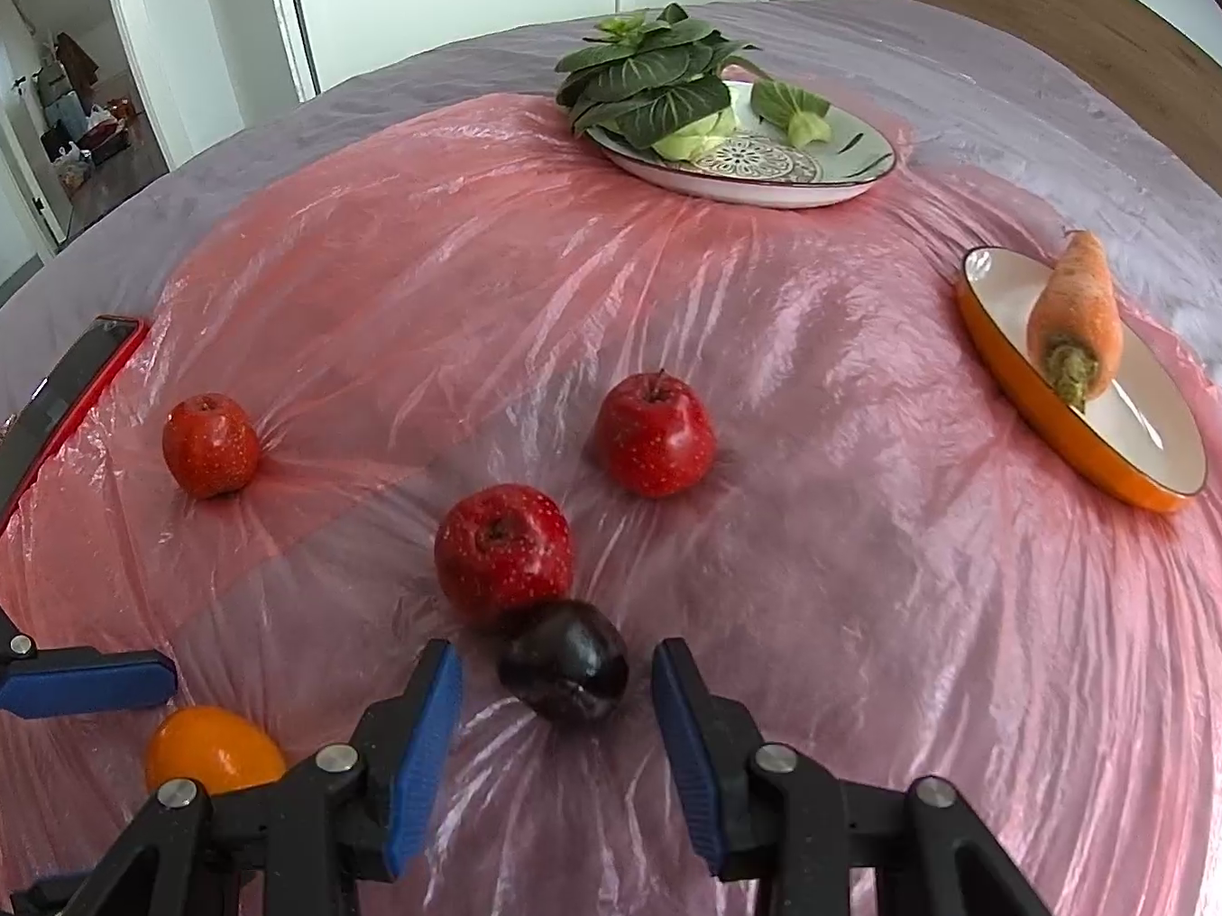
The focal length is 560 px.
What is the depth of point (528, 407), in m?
0.162
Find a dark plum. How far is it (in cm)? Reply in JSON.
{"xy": [565, 660], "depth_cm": 11.2}
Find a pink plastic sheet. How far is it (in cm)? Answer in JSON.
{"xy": [886, 626], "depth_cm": 11.6}
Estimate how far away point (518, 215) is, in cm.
20.9
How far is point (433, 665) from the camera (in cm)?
10.6
